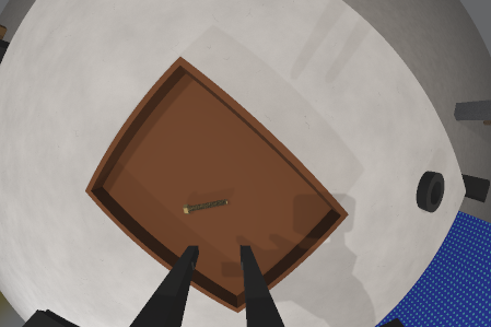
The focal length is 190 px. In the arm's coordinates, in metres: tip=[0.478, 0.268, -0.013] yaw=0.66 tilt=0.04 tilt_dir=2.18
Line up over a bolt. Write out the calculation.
Bolt: pixel (203, 206)
Going straight down, the gripper lands at: (224, 213)
Gap right in the picture ≈ -0.016 m
Gap up in the picture ≈ 0.009 m
Picture right, in the arm's axes = (cos(yaw), sin(yaw)) = (cos(0.66), sin(0.66)) = (0.790, 0.613)
Picture up, in the arm's axes = (-sin(yaw), cos(yaw)) = (-0.613, 0.790)
Move = gap right · picture right + gap up · picture up = -0.016 · (0.790, 0.613) + 0.009 · (-0.613, 0.790) = (-0.018, -0.003) m
Target = tip + move = (0.478, 0.268) + (-0.018, -0.003) = (0.460, 0.265) m
Distance to move = √((-0.018)² + (-0.003)²) = 0.018 m
Lined up to begin with (within 0.02 m)? 0.018 < 0.02, so yes
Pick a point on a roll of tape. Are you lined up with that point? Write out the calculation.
Roll of tape: pixel (425, 189)
Going straight down, the gripper lands at: (224, 213)
Gap right in the picture ≈ 0.243 m
Gap up in the picture ≈ 0.010 m
Picture right, in the arm's axes = (cos(yaw), sin(yaw)) = (cos(0.66), sin(0.66)) = (0.790, 0.613)
Picture up, in the arm's axes = (-sin(yaw), cos(yaw)) = (-0.613, 0.790)
Move = gap right · picture right + gap up · picture up = 0.243 · (0.790, 0.613) + 0.010 · (-0.613, 0.790) = (0.186, 0.157) m
Target = tip + move = (0.478, 0.268) + (0.186, 0.157) = (0.664, 0.425) m
Distance to move = √(0.186² + 0.157²) = 0.243 m
Lined up (within 0.02 m)? 0.243 ≥ 0.02, so no
